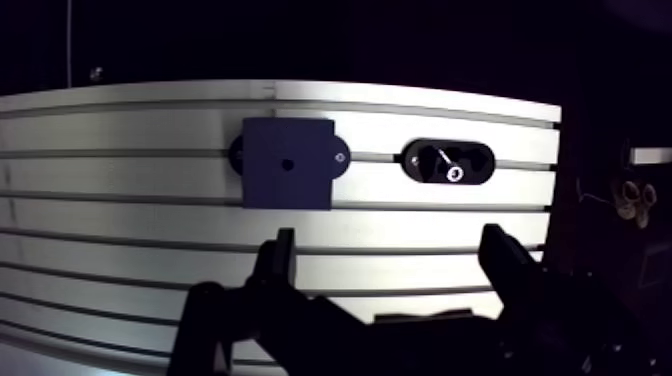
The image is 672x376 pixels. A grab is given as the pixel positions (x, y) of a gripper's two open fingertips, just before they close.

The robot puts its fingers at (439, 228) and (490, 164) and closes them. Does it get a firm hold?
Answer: No

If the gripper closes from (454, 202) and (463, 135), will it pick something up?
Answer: Yes

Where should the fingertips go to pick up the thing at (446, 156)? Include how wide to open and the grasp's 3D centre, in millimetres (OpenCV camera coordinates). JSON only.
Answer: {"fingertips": [[426, 197], [479, 132]], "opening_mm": 85, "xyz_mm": [131, -27, 366]}

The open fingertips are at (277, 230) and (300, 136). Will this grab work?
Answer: No

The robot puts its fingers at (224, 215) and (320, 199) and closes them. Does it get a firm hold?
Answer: No

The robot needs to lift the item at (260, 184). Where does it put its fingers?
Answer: [[239, 158], [340, 160]]

